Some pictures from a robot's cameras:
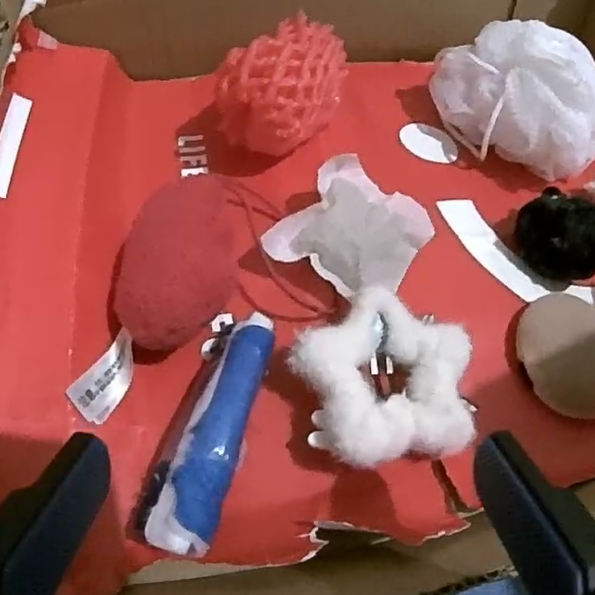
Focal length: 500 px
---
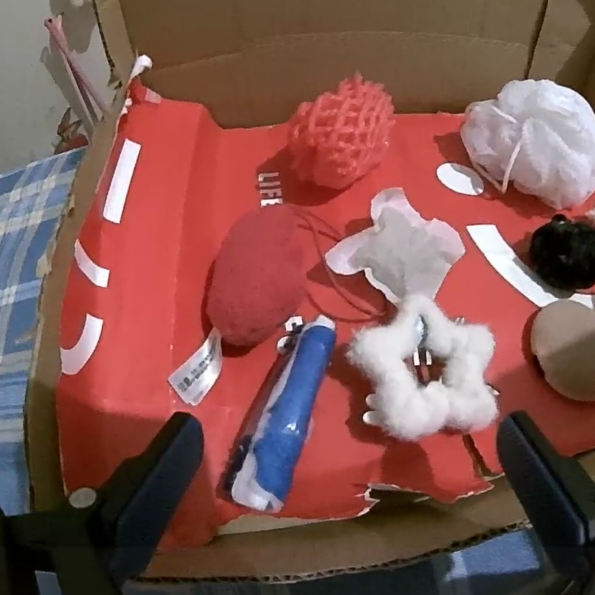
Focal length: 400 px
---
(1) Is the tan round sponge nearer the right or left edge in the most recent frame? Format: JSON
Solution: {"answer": "right"}
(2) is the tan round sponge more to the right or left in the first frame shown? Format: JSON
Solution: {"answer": "right"}
